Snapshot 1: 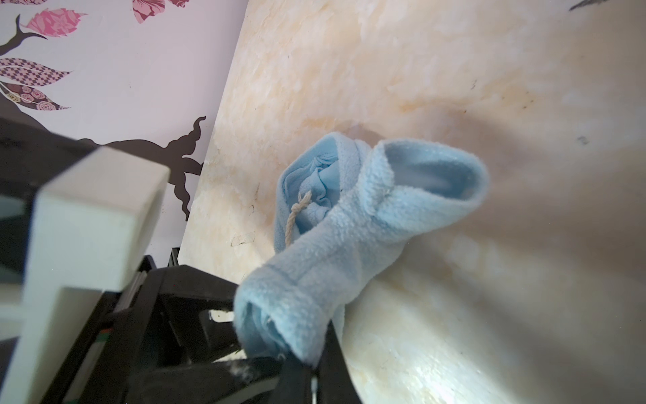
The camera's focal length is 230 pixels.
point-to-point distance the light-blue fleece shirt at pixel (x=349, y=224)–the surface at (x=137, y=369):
101 millimeters
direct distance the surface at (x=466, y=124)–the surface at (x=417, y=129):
28 millimeters
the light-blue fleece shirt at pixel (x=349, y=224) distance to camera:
98 millimeters
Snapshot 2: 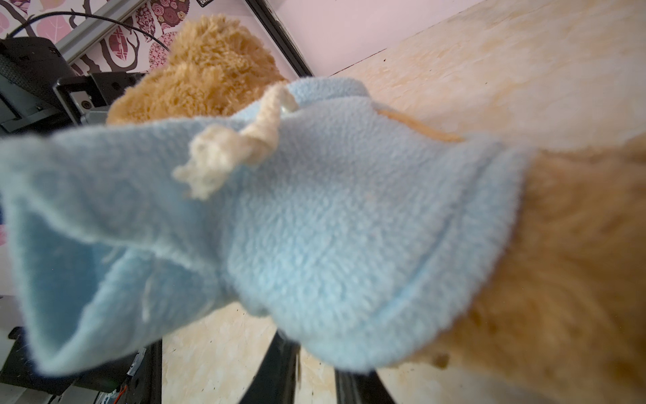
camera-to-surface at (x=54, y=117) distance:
214 millimeters
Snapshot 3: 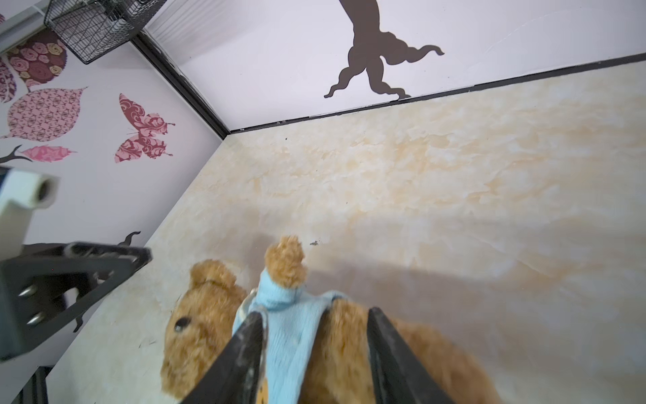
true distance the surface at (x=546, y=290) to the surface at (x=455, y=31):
360 millimeters
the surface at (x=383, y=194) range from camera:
334 millimeters
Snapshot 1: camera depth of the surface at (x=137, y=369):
90 millimeters
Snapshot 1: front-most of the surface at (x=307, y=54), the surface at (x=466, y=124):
the surface at (x=466, y=124)
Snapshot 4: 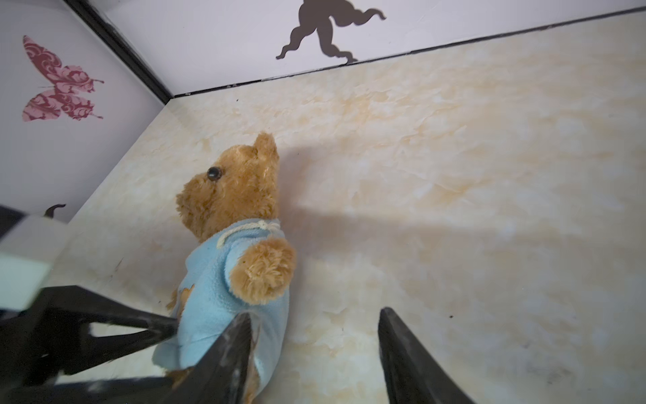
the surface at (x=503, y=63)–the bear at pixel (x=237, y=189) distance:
395 millimeters
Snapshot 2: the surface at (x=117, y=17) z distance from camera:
530 millimeters
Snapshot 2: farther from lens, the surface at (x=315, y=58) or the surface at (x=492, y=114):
the surface at (x=315, y=58)
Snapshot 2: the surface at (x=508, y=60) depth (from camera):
250 millimeters
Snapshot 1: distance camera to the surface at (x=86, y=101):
436 millimeters
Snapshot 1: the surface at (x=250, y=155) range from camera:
334 millimeters
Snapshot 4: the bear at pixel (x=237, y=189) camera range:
235 millimeters
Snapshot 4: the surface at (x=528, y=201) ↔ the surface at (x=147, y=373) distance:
450 millimeters
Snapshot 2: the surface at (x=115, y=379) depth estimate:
326 millimeters
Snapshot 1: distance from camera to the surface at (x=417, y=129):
147 millimeters
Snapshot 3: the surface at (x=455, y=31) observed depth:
361 millimeters
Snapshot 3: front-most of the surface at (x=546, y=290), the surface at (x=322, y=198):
the surface at (x=546, y=290)
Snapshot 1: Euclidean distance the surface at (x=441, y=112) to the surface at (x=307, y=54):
187 millimeters
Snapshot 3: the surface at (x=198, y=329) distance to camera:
225 millimeters
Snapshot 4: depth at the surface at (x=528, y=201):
220 millimeters
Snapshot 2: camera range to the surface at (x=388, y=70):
444 millimeters
